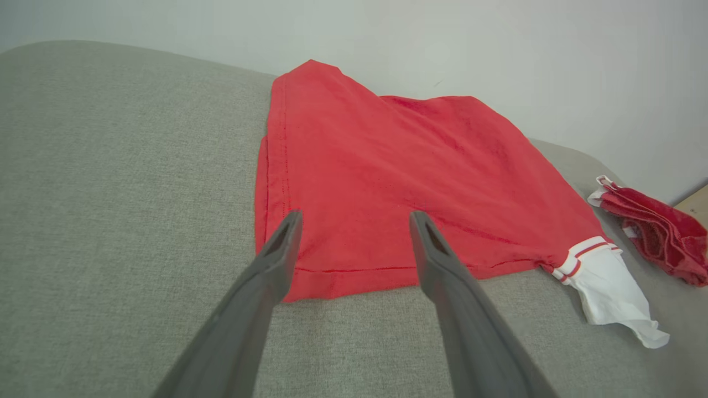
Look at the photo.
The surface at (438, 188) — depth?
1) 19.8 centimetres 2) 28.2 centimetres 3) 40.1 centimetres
2
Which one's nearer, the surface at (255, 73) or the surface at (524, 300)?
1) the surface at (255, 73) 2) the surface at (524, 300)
2
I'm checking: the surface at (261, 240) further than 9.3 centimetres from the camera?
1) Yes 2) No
1
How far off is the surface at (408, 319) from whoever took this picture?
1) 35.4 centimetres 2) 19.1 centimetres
2
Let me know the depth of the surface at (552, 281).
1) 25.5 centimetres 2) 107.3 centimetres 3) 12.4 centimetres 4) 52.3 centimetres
1
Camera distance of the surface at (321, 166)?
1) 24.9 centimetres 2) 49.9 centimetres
1
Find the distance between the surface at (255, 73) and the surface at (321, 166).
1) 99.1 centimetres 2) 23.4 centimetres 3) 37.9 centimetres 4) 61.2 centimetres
2
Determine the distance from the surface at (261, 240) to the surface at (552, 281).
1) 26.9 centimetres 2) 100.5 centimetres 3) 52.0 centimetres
1
